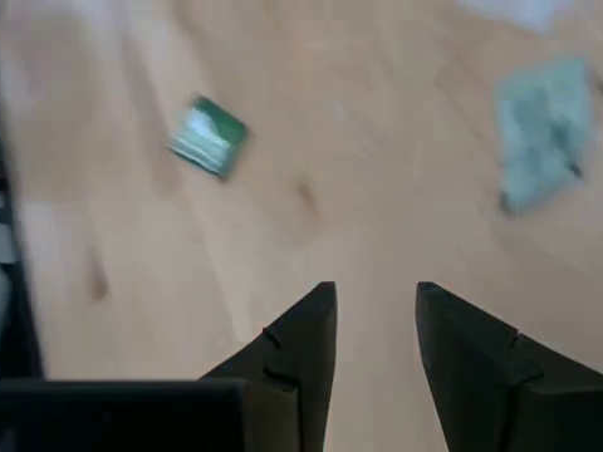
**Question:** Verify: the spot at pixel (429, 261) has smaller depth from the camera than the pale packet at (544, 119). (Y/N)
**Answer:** N

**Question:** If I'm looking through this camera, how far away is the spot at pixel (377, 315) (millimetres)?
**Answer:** 179 millimetres

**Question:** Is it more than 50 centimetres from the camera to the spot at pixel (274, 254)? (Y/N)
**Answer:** N

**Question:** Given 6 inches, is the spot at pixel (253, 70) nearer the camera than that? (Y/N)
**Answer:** N

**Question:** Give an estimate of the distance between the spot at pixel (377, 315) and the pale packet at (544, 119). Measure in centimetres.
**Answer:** 10.4 centimetres

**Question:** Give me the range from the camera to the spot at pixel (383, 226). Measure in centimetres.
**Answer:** 18.0 centimetres

